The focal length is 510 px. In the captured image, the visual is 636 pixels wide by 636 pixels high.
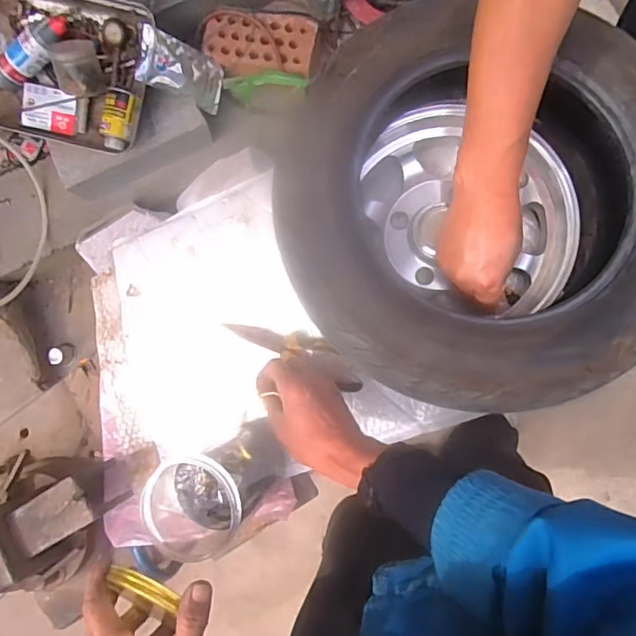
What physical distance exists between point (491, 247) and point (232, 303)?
1.091 ft

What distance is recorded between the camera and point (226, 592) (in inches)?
55.35

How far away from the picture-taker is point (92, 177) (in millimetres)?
1079

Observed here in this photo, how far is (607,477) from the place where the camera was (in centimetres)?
127.1

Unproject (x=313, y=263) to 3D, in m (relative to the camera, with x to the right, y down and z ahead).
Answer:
(-0.004, -0.050, 0.474)

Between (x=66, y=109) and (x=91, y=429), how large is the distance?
0.691 metres

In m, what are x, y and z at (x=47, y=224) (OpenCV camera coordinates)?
(-0.635, -0.220, 1.192)

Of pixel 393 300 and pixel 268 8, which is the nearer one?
pixel 393 300

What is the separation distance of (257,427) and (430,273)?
290mm

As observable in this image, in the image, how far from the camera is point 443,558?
392 mm

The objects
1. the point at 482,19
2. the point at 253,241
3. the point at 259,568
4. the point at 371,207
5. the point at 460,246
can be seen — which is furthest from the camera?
the point at 259,568

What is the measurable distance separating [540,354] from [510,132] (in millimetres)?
189

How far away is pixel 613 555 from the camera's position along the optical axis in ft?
1.010

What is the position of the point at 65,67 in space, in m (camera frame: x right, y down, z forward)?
(-0.476, -0.472, 0.959)

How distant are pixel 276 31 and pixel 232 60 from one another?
10.7 centimetres

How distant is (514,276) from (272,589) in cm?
124.1

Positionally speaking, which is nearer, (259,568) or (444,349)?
(444,349)

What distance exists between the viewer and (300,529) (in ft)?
4.791

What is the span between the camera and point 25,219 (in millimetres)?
1204

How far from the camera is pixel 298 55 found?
3.440 ft

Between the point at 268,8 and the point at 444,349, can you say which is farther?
the point at 268,8

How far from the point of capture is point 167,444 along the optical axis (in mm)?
673

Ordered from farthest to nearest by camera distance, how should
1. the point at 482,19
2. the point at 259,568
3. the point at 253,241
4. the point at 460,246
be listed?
the point at 259,568 → the point at 253,241 → the point at 460,246 → the point at 482,19
